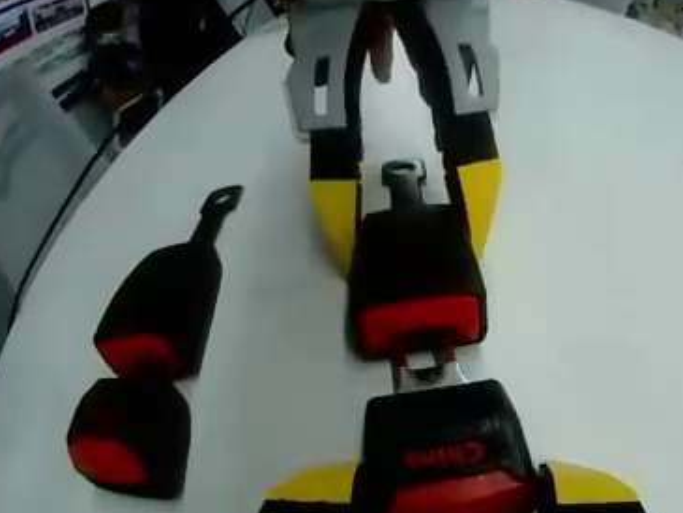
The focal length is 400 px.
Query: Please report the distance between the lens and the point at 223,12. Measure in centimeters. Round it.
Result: 97 centimeters from the camera.
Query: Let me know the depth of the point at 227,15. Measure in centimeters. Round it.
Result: Roughly 98 centimeters.
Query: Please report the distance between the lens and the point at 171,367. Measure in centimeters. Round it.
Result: The depth is 15 centimeters.
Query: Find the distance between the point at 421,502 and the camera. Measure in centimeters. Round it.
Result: The point at 421,502 sits about 9 centimeters away.
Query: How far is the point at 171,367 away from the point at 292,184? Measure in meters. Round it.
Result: Best guess: 0.15 meters.
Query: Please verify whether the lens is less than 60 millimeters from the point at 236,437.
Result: no
